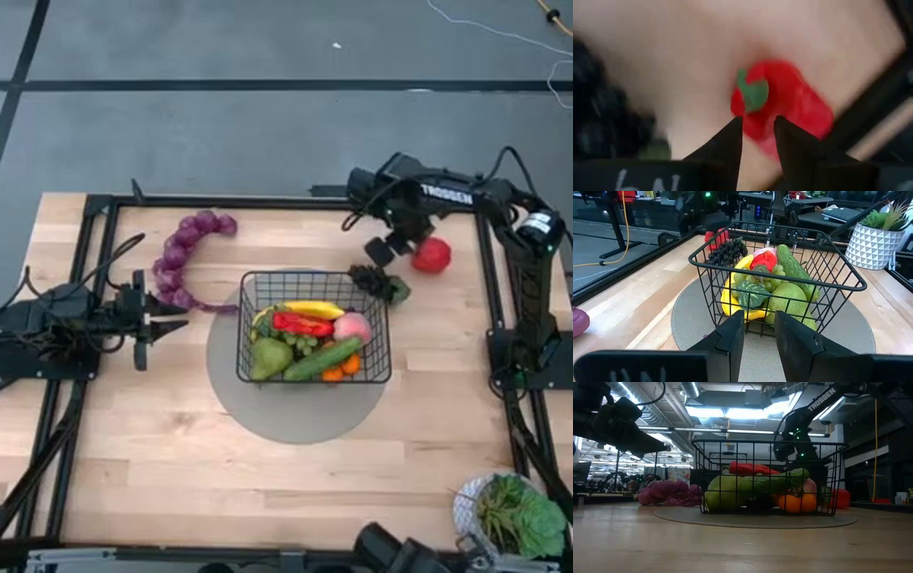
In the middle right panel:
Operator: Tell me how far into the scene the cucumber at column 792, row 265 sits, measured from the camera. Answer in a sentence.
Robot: Looking through the camera, the cucumber at column 792, row 265 is about 32.6 cm away.
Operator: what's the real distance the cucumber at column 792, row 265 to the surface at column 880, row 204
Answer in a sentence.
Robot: From the cucumber at column 792, row 265 to the surface at column 880, row 204 it is 47.3 cm.
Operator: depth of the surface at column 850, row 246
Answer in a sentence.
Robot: In camera coordinates, the surface at column 850, row 246 has a depth of 58.3 cm.
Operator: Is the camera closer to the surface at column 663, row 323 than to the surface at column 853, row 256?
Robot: Yes.
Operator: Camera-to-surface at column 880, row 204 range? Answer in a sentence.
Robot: The surface at column 880, row 204 has a depth from the camera of 55.0 cm.
